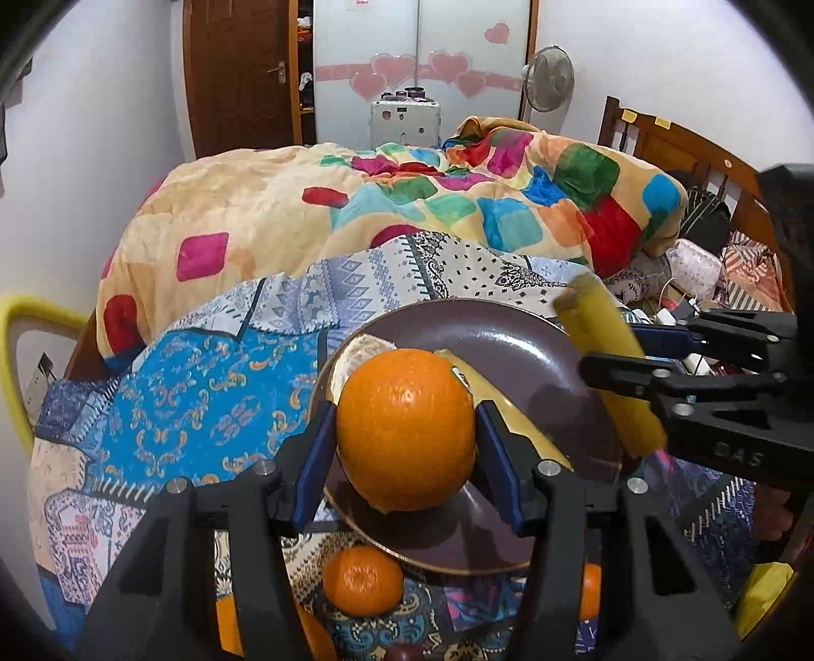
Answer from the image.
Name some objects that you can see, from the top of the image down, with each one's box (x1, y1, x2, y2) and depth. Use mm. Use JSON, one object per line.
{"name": "white suitcase", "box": [370, 88, 441, 149], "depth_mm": 1342}
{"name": "colorful patchwork blanket", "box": [97, 118, 686, 370], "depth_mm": 426}
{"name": "yellow curved tube", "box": [553, 274, 666, 457], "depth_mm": 136}
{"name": "dark brown plate", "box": [309, 299, 621, 575], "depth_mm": 218}
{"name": "yellow curved tube", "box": [435, 349, 573, 470], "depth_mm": 146}

